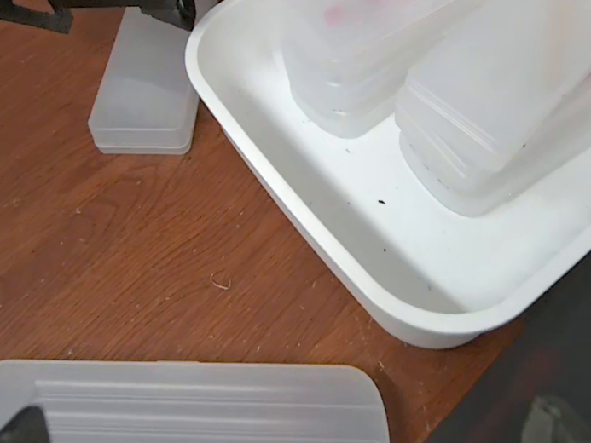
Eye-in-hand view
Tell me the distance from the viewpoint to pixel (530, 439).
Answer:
4.1 inches
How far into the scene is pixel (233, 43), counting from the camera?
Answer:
14.8 inches
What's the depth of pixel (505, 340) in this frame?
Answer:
12.8 inches
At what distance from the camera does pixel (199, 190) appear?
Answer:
15.1 inches
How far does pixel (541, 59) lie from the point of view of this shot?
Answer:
12.4 inches
